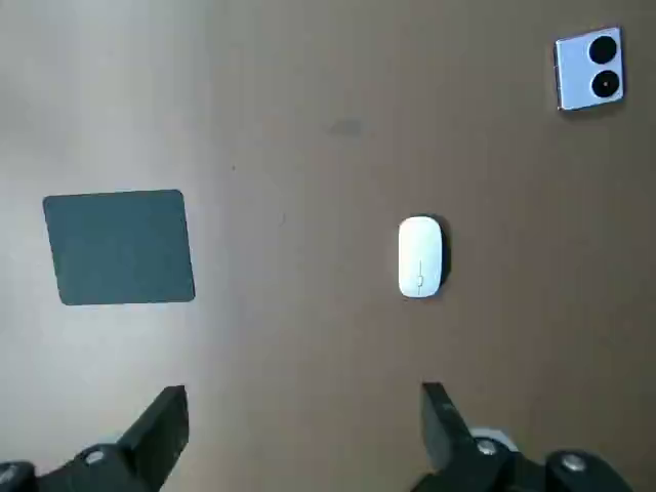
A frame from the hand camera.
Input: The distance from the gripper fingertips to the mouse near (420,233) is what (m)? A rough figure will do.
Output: 0.41 meters.
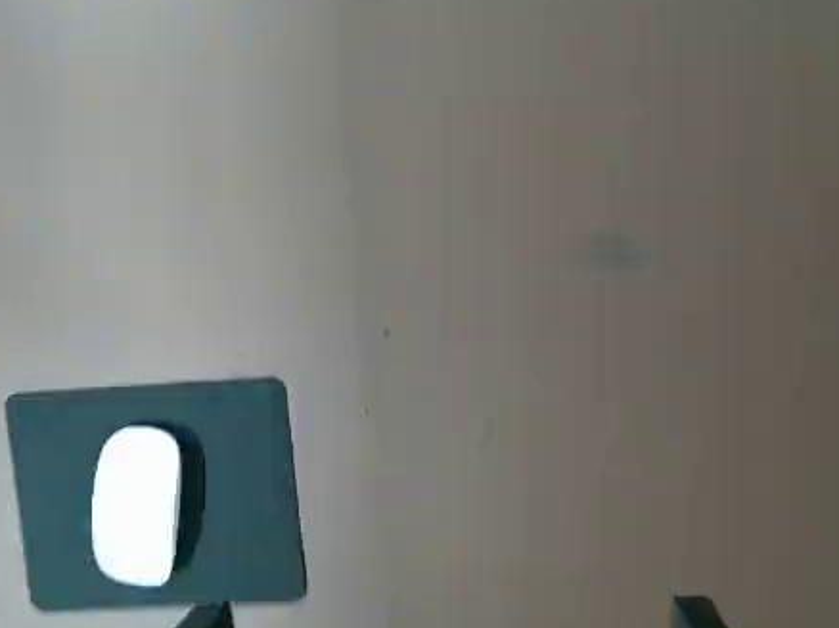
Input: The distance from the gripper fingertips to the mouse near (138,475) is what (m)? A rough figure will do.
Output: 0.43 meters.
